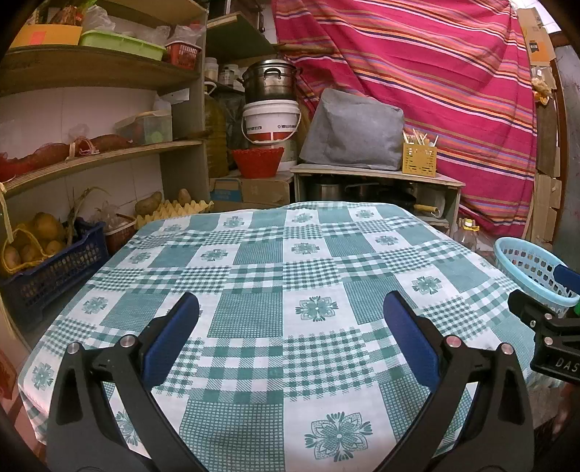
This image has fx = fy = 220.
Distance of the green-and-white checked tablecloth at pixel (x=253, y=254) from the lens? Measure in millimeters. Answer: 380 mm from the camera.
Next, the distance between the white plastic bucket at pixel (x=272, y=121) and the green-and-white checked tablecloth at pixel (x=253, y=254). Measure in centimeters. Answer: I get 85.6 cm.
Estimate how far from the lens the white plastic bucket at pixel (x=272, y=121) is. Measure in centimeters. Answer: Maybe 99.8 cm.
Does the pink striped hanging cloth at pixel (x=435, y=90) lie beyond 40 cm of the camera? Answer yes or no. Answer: Yes
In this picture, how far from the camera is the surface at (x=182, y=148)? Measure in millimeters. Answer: Roughly 838 mm from the viewpoint.
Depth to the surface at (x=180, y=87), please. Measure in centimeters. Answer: 72.1 cm or so.
